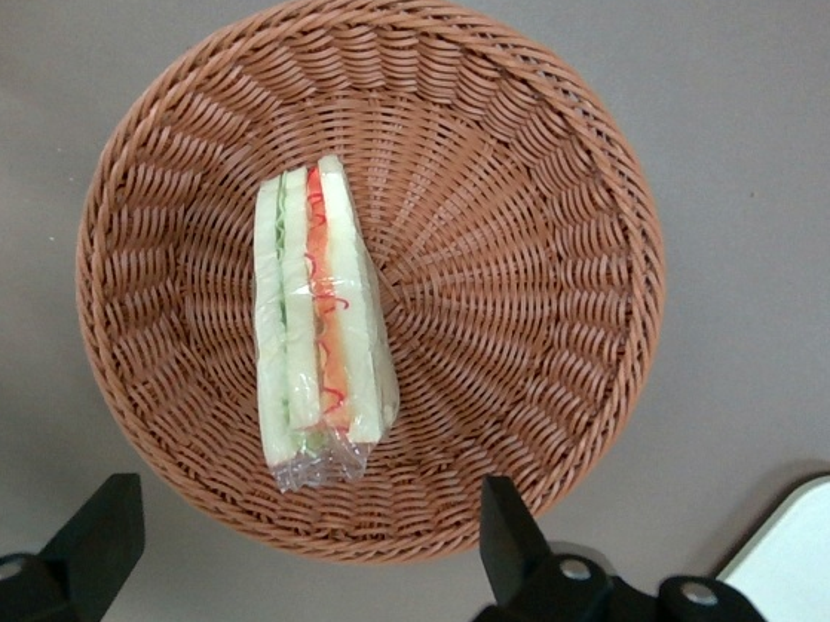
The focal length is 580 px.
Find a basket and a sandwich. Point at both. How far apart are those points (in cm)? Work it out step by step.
Basket: pixel (504, 159), depth: about 30.7 cm
Sandwich: pixel (319, 322), depth: about 24.3 cm
Gap in the image plane: about 12.6 cm
Depth gap = 30.7 - 24.3 = 6.4 cm
Straight-line distance = sqrt(gap in the image plane^2 + depth gap^2) = sqrt(12.6^2 + 6.4^2) = 14.1 cm
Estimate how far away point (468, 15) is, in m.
0.251
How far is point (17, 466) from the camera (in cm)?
38.2
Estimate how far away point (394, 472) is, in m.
0.345
